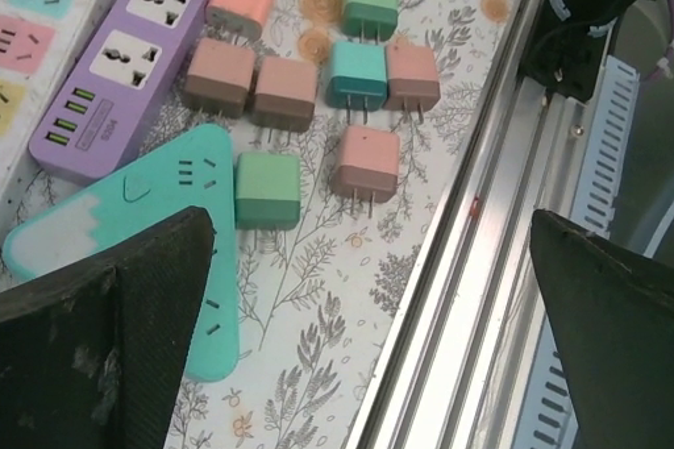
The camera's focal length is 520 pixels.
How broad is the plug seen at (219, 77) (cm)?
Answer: 4.1
